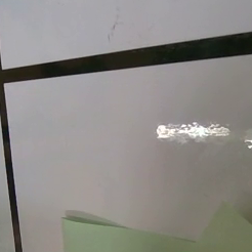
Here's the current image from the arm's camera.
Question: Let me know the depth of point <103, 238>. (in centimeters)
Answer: Roughly 10.3 centimeters

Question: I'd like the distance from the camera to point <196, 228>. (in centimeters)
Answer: Roughly 8.4 centimeters

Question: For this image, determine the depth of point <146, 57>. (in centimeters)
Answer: Roughly 8.9 centimeters

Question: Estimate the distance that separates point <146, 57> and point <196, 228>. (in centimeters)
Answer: Roughly 3.8 centimeters

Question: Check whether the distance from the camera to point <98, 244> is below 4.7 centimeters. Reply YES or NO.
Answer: NO

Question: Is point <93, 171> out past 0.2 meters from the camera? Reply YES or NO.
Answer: NO

